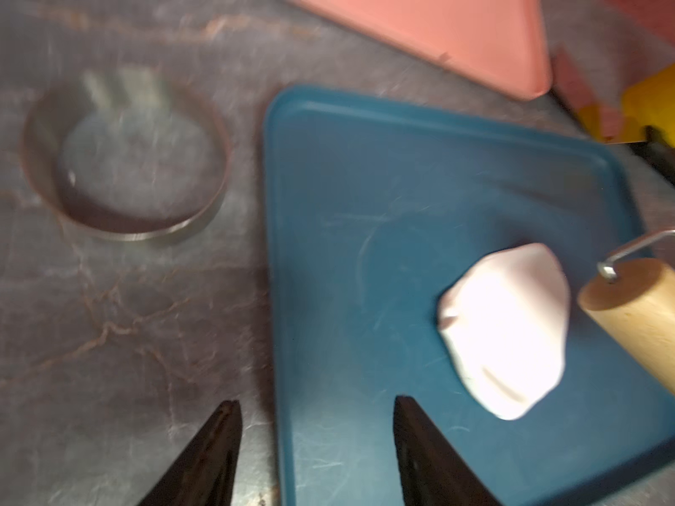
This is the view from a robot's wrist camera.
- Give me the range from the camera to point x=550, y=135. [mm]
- Around 286 mm.
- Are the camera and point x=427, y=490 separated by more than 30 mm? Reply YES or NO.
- YES.
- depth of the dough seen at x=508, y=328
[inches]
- Around 8.2 in.
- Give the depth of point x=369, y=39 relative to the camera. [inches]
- Around 9.2 in.
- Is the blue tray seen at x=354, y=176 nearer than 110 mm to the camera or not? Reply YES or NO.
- NO.
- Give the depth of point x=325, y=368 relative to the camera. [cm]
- Around 15.9 cm.
